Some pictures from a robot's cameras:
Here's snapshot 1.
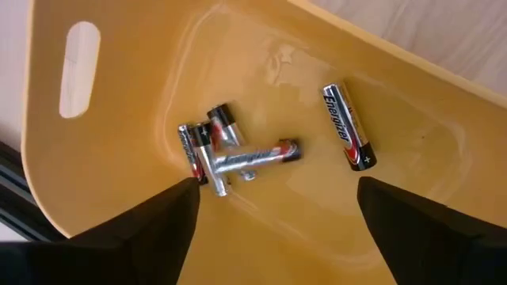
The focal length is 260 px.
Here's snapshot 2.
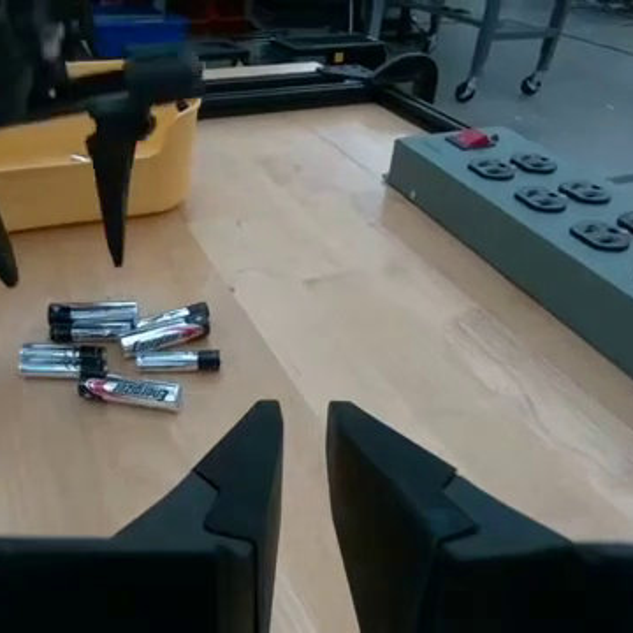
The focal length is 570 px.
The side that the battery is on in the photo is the left.
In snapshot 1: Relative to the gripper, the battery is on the right.
